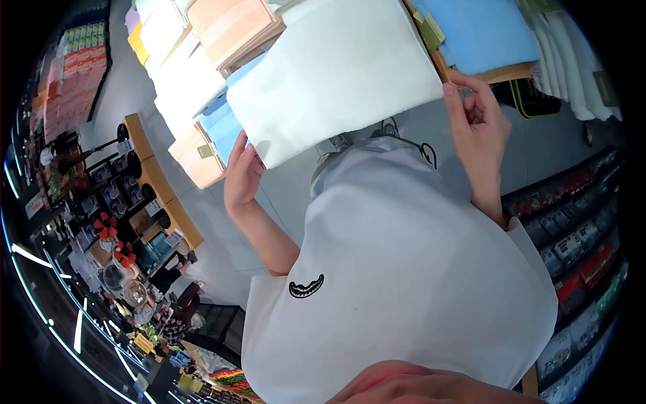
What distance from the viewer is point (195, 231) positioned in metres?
2.270

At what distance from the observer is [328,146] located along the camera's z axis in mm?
1401

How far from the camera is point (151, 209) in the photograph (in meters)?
1.748

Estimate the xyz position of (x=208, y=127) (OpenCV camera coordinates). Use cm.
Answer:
(-29.8, -22.5, 47.2)

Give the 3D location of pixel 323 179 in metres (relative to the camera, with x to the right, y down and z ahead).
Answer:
(0.014, -0.088, 0.587)

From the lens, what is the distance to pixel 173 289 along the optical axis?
8.322 ft

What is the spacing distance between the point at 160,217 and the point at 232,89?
2718 mm

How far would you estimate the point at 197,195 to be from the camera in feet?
6.573

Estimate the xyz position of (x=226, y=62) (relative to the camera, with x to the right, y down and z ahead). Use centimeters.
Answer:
(-16.9, -27.2, 28.1)

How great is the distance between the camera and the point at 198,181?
588 mm

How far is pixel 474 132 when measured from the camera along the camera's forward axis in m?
0.176

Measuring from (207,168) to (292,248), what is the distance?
14.09 inches

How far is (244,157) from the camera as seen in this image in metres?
0.312

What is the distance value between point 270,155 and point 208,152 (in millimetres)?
305

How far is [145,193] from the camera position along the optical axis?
1.779m
